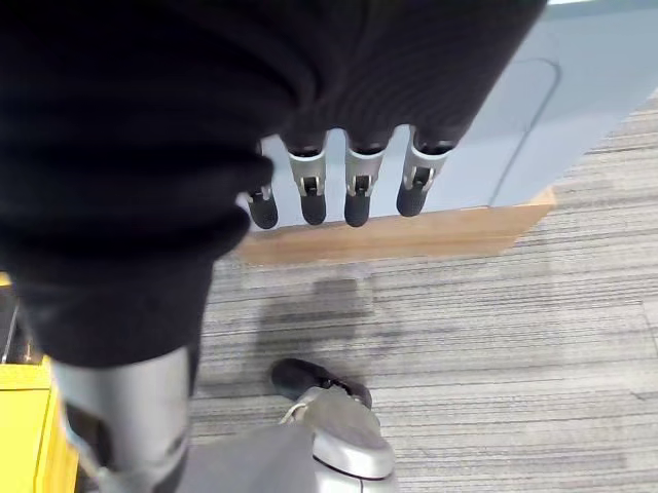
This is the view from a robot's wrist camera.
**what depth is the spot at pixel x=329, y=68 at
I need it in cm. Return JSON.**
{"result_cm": 7.0}

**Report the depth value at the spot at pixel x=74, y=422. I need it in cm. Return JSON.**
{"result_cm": 6.4}

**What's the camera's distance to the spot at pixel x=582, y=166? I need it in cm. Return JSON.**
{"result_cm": 61.5}

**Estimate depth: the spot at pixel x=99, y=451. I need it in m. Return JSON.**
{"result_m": 0.066}

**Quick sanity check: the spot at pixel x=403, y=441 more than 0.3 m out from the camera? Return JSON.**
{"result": true}

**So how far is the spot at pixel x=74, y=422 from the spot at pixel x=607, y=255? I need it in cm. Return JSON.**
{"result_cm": 74.9}

